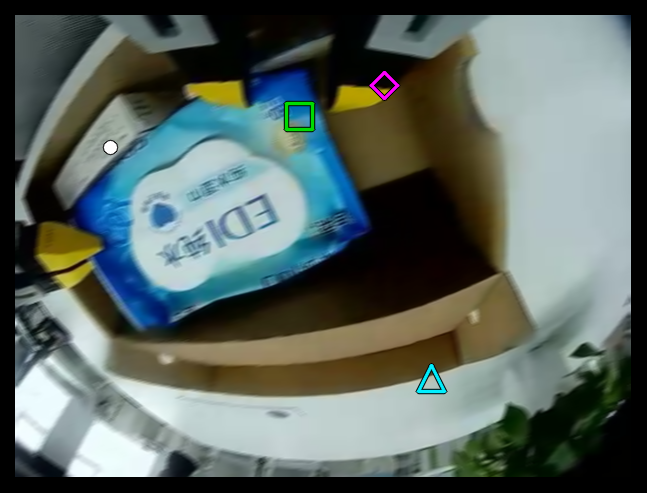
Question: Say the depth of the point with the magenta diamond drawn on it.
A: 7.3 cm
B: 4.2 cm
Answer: A

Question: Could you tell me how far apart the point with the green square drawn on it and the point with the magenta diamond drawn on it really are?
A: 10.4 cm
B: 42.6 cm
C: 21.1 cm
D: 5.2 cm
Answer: D

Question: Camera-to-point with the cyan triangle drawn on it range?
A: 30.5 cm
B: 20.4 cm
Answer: A

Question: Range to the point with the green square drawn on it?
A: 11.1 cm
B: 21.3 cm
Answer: A

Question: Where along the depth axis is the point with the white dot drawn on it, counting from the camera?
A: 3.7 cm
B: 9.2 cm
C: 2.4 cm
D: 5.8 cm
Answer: B

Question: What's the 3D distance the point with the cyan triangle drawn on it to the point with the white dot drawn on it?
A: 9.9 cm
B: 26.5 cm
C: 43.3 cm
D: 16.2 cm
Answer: C

